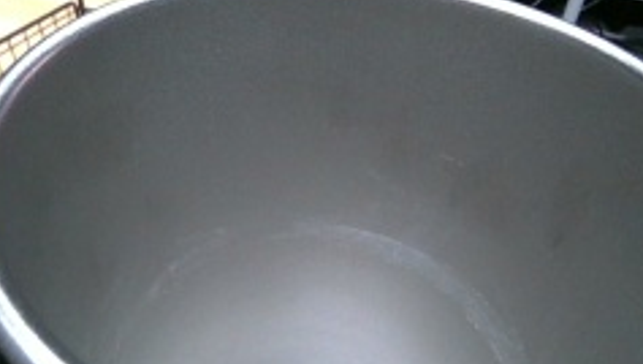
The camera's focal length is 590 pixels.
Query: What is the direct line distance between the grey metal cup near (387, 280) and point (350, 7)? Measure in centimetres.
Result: 6.2cm.
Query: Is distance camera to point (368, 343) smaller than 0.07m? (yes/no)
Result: No.
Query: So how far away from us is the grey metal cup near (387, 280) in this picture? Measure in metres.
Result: 0.134m.
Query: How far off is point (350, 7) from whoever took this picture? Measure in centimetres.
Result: 10.1cm.
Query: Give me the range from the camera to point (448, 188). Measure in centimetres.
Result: 11.5cm.
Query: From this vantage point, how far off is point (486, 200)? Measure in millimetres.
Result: 109mm.
